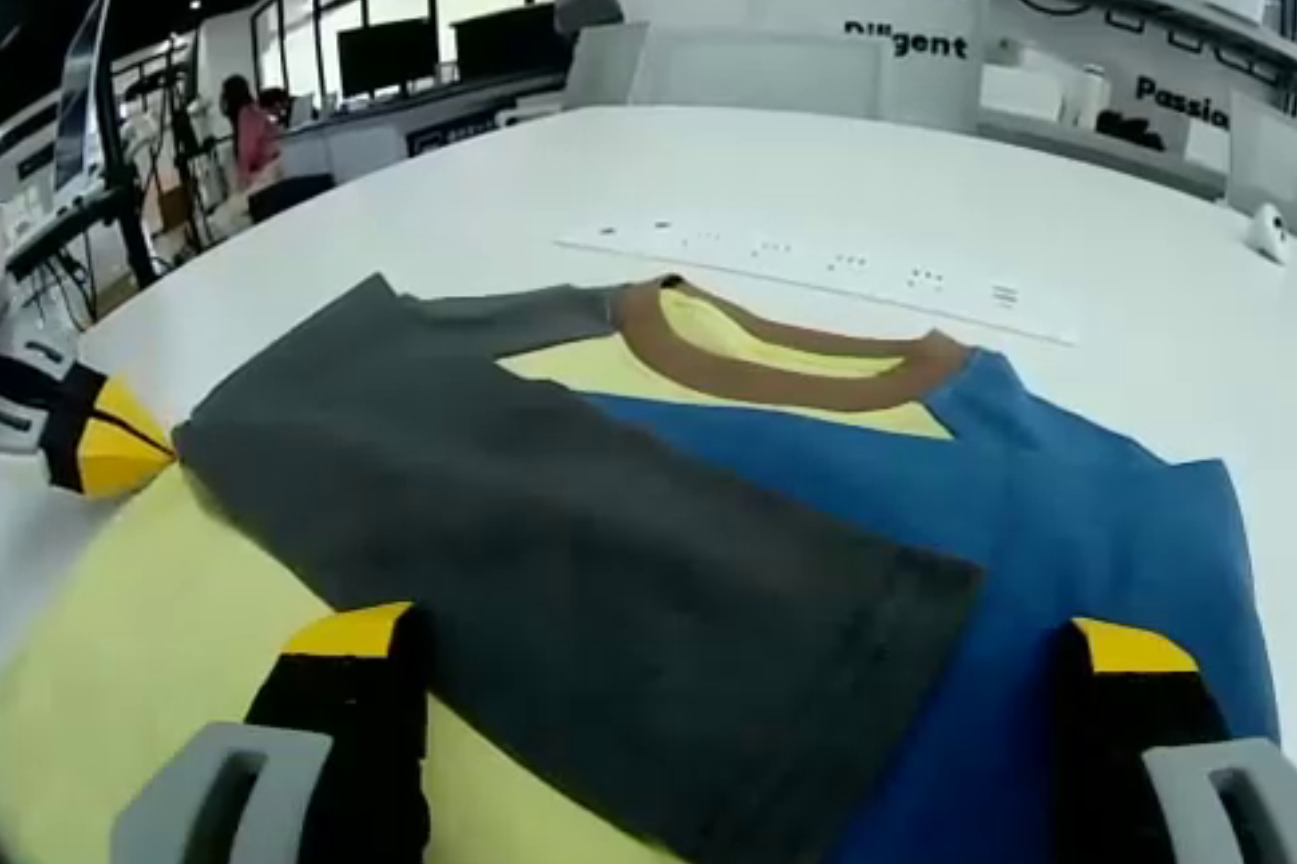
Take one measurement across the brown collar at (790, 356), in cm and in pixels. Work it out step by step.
True size ≈ 12.7 cm
Edge pixels: (612, 318), (934, 387)
Size in pixels = √((934 - 612)² + (387 - 318)²) = 329 px
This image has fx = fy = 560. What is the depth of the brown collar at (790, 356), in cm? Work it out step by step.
Distance = focal length × true size / size in pixels = 560 × 12.7 / 329 = 21.6 cm
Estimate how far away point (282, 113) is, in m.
2.47
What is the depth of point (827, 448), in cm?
15.9
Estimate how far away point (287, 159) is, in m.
1.89
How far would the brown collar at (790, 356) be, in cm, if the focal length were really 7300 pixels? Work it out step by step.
Distance = focal length × true size / size in pixels = 7300 × 12.7 / 329 = 281.8 cm
